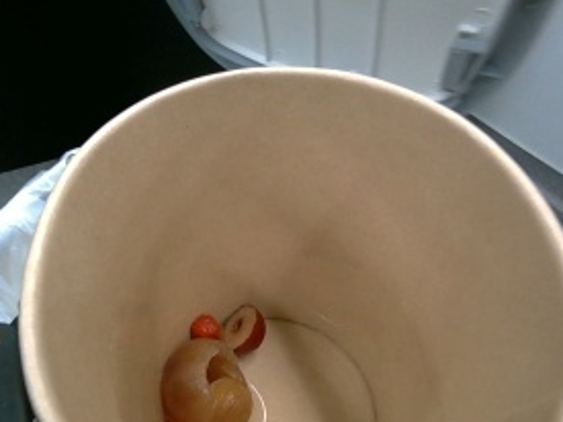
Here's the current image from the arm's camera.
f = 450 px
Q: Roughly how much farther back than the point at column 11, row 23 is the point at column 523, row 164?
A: 88.4 cm
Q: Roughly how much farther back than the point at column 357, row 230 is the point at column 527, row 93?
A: 142.7 cm
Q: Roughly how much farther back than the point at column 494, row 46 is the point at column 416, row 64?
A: 3.0 cm
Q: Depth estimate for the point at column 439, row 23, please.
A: 20.0 cm
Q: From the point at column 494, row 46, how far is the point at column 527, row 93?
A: 155.8 cm
